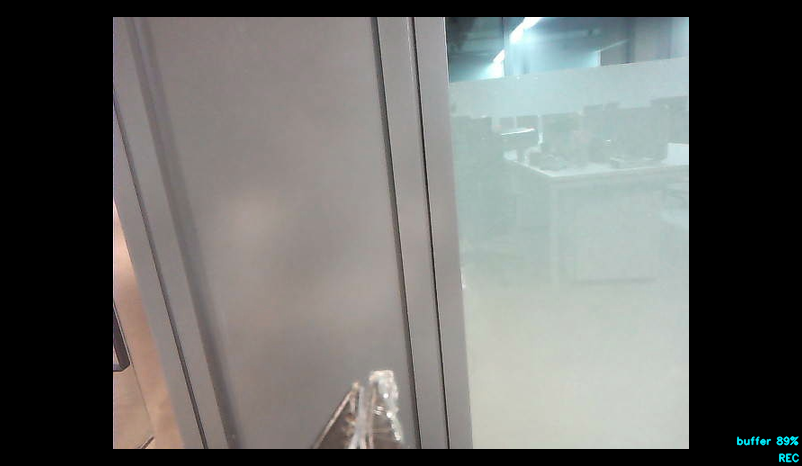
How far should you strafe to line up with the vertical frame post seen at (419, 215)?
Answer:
The left-right offset of the vertical frame post seen at (419, 215) with respect to the end effector is 1.5 centimeters to the right.
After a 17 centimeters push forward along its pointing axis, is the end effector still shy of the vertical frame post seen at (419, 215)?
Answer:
Yes
